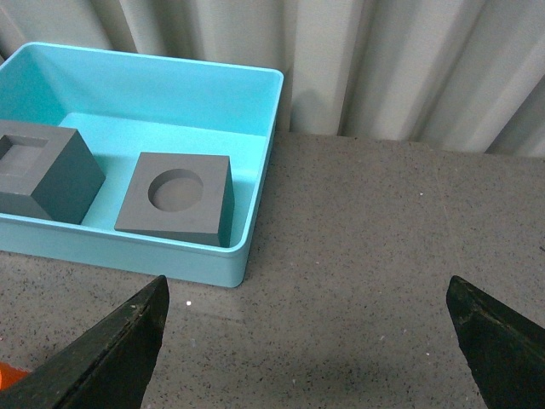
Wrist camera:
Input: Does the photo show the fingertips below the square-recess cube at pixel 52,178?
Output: Yes.
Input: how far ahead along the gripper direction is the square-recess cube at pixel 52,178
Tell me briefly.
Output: 8.7 in forward.
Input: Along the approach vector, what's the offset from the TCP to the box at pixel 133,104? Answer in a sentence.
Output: The box at pixel 133,104 is 15.3 in ahead.
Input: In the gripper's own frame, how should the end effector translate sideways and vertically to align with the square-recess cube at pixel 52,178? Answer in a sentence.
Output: Shift 8.8 in left and 2.7 in down.
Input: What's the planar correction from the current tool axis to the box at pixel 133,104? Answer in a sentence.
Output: It's 7.8 in left and 1.4 in down in the gripper's frame.
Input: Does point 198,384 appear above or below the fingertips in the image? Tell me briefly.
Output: In the image, point 198,384 is below the fingertips.
